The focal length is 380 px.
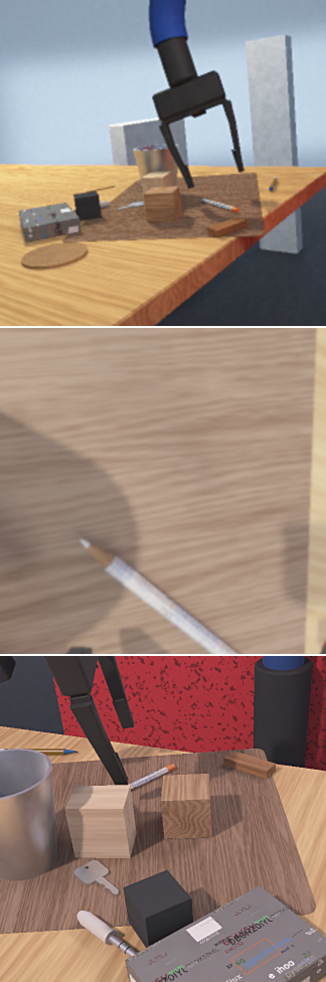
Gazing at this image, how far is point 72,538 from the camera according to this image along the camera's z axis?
161 millimetres

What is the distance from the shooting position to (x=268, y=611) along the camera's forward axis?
0.645 feet

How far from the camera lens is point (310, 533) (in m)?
0.19

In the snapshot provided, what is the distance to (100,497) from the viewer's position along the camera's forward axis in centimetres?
15.8

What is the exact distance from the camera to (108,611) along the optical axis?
17.5 centimetres

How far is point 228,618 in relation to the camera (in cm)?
19.2
